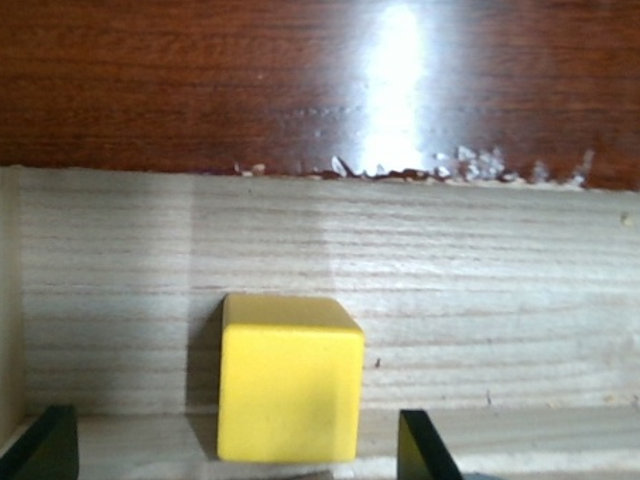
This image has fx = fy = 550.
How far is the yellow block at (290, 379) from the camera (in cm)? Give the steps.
Physical size ≈ 4.8 cm
Endpoints: (220, 376), (360, 383)
Size in the image = √((360 - 220)² + (383 - 376)²) = 140 px
Distance from the camera = focal length × physical size / size in the image = 550 × 4.8 / 140 = 18.9 cm
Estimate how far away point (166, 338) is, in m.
0.224
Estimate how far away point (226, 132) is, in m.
0.137
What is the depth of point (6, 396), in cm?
20.2
